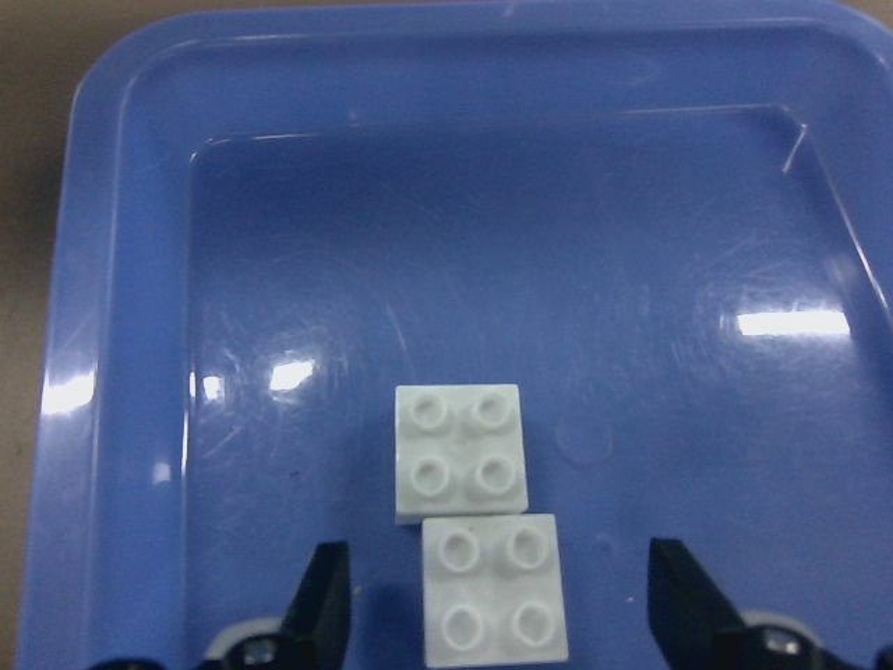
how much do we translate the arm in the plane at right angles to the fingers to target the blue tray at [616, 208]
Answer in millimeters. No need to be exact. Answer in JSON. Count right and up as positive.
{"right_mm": 44, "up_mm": 93}
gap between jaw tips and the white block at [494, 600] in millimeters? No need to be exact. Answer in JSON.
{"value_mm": 12}
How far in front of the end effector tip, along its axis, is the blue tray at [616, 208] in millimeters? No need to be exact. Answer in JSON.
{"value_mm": 69}
